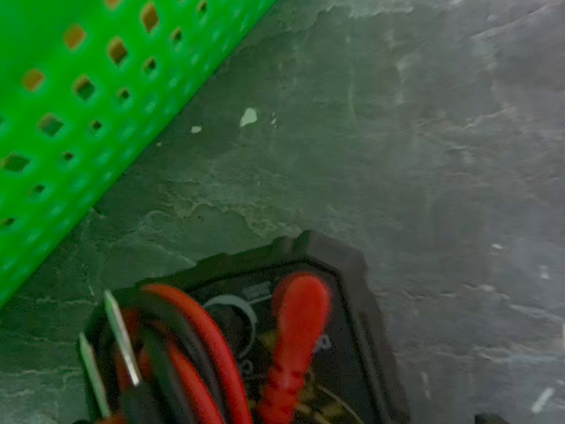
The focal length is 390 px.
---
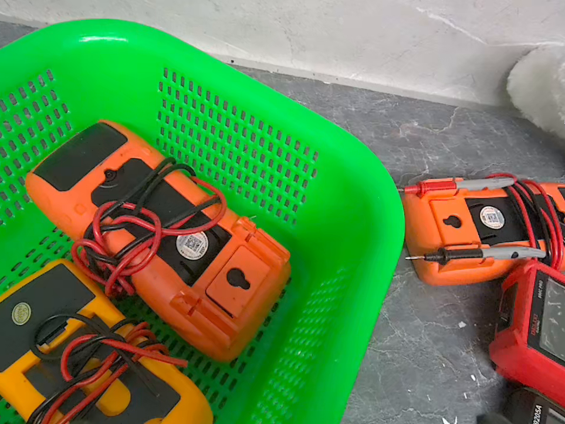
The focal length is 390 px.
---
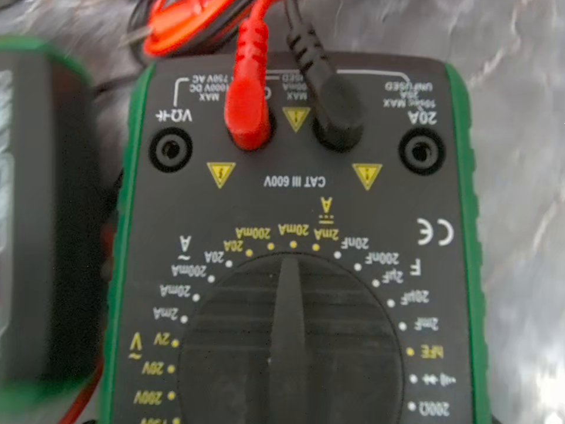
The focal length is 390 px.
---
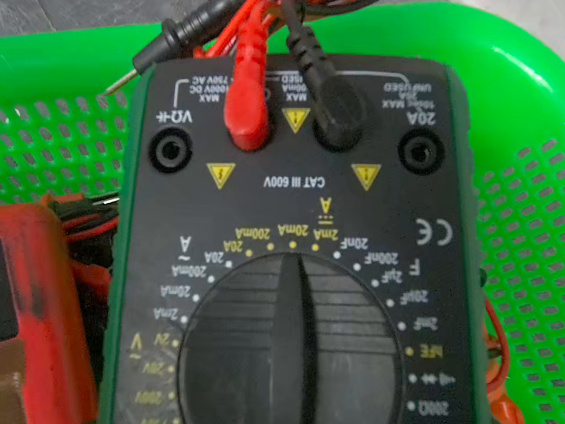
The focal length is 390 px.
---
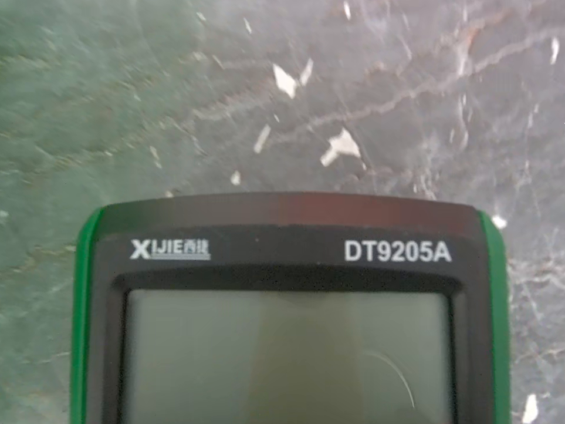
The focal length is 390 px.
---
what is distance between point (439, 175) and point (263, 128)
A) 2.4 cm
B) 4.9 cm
B)

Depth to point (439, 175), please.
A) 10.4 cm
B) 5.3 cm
A)

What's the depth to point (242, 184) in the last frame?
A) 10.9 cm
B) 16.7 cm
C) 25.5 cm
A)

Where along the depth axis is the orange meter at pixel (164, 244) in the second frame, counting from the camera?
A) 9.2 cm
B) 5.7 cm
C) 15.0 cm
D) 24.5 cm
D)

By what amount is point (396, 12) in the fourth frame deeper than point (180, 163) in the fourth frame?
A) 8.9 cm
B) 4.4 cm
A)

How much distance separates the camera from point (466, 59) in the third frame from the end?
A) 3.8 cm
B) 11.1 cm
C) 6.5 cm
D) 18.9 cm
B)

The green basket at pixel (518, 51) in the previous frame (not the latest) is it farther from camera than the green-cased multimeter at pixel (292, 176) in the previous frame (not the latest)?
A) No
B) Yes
B)

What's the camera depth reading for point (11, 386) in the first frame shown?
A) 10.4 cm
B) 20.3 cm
A)

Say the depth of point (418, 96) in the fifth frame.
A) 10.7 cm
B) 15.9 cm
A)

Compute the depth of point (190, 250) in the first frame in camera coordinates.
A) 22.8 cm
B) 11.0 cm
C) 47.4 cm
B)

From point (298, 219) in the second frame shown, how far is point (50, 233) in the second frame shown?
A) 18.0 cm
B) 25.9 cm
A)

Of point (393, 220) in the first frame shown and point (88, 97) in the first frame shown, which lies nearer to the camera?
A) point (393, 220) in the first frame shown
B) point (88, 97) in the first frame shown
B)

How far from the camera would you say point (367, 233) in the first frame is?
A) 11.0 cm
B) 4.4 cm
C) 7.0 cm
A)

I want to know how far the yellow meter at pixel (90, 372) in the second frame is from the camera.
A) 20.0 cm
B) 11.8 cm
A)

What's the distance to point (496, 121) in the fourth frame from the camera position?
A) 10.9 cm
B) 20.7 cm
B)

